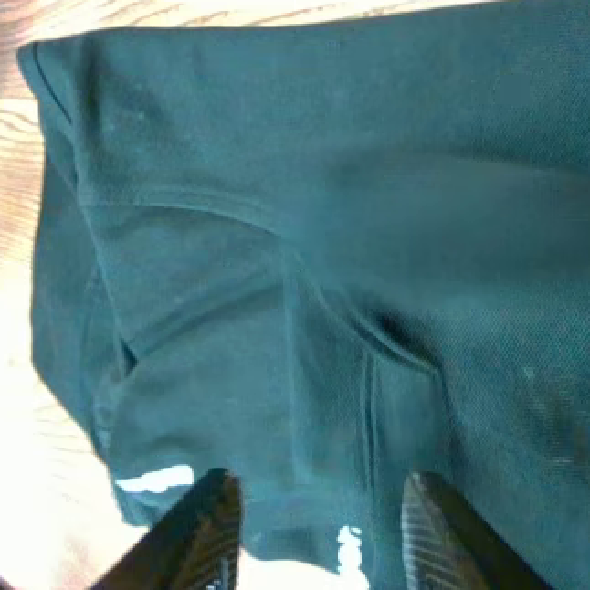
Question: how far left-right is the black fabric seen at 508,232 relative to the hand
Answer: right by 51 millimeters

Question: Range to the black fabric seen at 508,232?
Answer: about 161 millimeters

